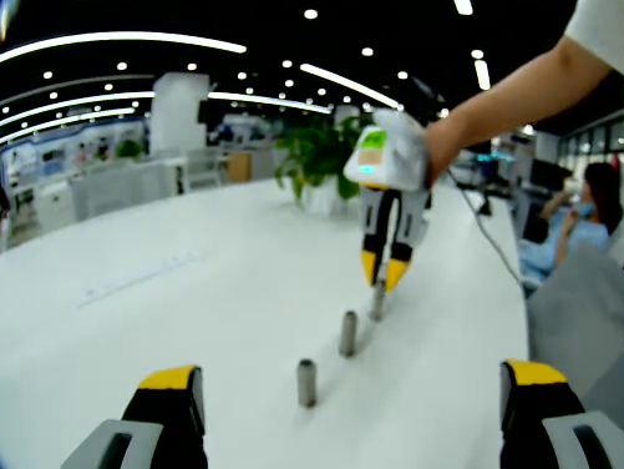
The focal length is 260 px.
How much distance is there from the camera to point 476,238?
65.0 centimetres

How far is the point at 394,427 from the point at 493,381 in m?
0.133

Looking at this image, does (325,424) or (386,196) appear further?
(386,196)

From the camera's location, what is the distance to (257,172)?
13.922 ft

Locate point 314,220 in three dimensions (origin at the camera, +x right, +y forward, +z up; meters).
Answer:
(0.007, 0.739, 0.040)

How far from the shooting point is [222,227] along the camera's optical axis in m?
0.653

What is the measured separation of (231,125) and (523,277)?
6.031 metres

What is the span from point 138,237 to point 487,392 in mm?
749

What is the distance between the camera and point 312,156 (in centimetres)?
71.0

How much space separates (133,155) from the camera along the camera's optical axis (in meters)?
2.435

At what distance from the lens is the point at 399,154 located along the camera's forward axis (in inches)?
8.48

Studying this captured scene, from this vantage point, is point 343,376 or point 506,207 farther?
point 506,207

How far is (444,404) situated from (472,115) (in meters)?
0.322

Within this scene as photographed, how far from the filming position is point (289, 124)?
6.127 meters

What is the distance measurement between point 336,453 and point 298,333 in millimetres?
160

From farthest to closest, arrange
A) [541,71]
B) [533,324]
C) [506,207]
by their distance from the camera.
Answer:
1. [506,207]
2. [533,324]
3. [541,71]

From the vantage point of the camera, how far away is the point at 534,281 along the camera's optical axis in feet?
2.343

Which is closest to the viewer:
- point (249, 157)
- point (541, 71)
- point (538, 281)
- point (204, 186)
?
point (541, 71)

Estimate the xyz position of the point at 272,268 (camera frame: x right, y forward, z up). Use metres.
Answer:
(-0.071, 0.461, -0.060)

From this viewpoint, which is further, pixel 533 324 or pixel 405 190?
pixel 533 324

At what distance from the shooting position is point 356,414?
195 millimetres

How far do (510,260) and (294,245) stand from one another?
0.520 m

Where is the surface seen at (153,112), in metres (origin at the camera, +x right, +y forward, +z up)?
(-3.272, 4.242, 2.432)
